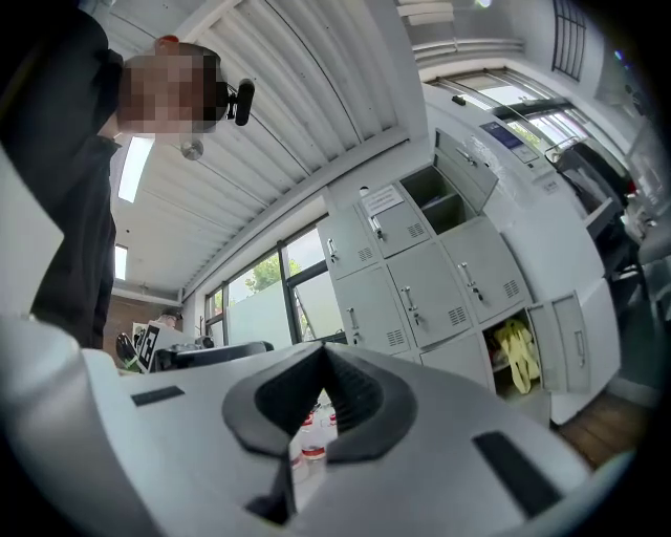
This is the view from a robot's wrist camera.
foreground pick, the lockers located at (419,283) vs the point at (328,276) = The lockers located at (419,283).
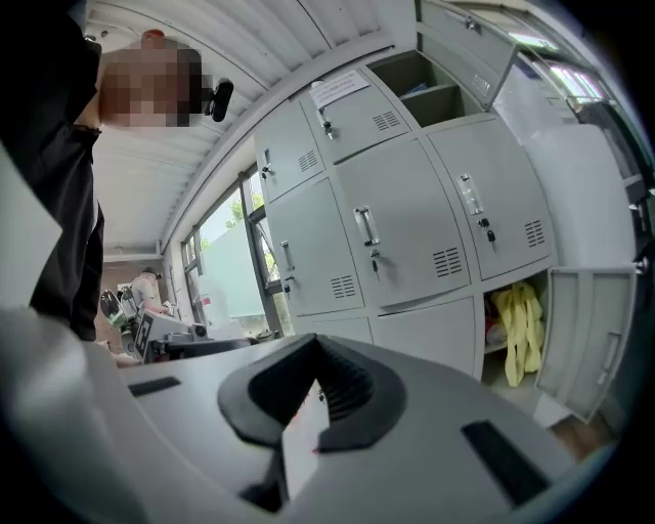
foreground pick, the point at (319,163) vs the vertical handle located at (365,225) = The vertical handle located at (365,225).
